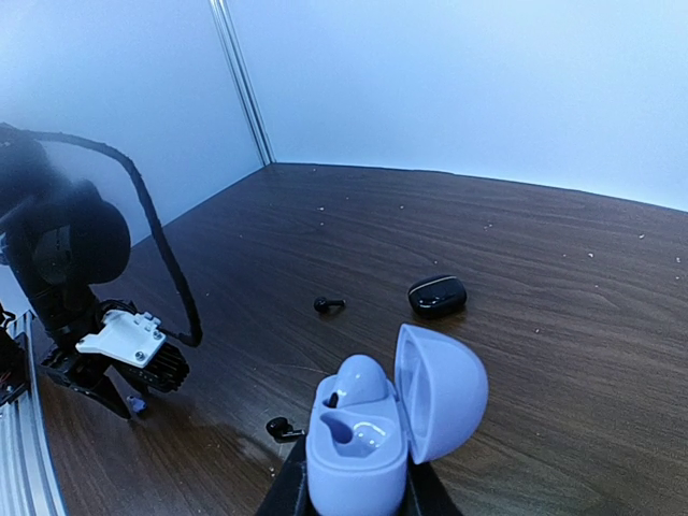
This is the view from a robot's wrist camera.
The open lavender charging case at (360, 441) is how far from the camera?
About 7.1 cm.
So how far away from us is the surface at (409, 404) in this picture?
About 7.6 cm.
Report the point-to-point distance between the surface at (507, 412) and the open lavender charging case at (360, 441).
About 21.2 cm.
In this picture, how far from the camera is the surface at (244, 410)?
About 29.1 cm.
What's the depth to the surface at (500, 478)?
About 19.3 cm.
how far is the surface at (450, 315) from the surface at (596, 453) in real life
About 18.4 cm.
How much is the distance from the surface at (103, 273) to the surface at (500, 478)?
About 29.7 cm.
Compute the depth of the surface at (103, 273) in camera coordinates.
About 20.8 cm.
